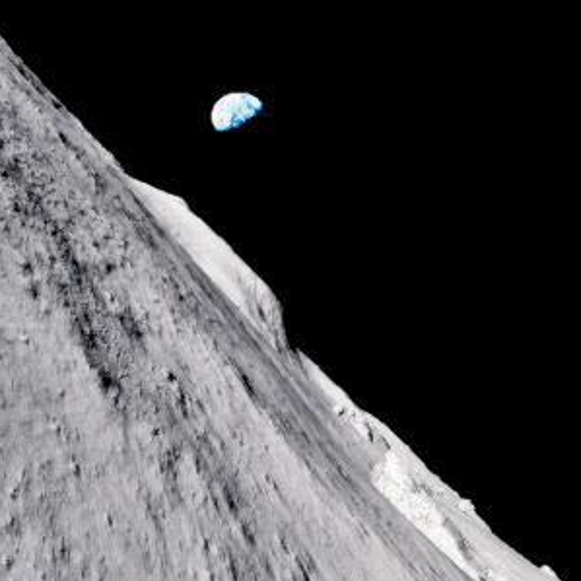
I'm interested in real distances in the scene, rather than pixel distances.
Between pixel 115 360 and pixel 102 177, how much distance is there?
147ft

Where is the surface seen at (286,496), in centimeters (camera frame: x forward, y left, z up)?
(2718, 42, -844)

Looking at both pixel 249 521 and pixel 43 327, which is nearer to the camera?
pixel 43 327

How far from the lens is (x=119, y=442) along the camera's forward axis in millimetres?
17162

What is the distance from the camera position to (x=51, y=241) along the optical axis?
25.2m

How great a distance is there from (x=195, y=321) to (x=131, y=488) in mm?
26945

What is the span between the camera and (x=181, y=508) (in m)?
17.6

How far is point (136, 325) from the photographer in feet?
89.9

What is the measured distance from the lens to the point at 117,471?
52.2 ft

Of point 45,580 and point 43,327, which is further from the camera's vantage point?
point 43,327

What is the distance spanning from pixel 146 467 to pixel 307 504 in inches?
524

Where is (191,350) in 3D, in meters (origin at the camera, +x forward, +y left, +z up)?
(33.46, 5.55, -3.12)

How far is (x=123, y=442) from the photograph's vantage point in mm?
17380

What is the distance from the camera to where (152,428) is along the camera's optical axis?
1995 cm

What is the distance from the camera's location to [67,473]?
13.8 m

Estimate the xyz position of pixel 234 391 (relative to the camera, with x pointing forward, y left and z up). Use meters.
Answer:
(35.05, 3.40, -5.44)

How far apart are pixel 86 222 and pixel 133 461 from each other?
21.2m

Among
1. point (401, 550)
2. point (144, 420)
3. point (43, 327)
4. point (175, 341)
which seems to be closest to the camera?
point (43, 327)

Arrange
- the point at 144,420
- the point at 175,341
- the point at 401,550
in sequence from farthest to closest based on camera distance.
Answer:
the point at 401,550, the point at 175,341, the point at 144,420

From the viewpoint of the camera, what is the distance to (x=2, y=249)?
1965cm

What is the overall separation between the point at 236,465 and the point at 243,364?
75.3ft

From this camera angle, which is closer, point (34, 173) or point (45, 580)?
point (45, 580)

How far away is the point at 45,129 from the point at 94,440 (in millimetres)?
42661
